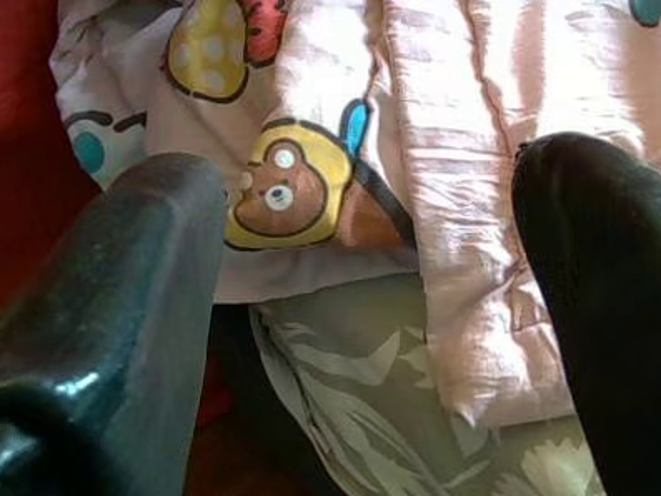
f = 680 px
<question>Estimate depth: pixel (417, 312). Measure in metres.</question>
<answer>0.367 metres</answer>
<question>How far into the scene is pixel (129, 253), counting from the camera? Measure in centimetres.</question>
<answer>6.4 centimetres</answer>
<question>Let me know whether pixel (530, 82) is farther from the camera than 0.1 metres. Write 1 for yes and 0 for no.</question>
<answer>1</answer>
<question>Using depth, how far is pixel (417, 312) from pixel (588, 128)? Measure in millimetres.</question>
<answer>139 millimetres</answer>
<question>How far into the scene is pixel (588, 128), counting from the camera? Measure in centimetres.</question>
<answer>36.1 centimetres</answer>
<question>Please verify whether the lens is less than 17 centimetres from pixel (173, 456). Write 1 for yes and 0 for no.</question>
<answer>1</answer>
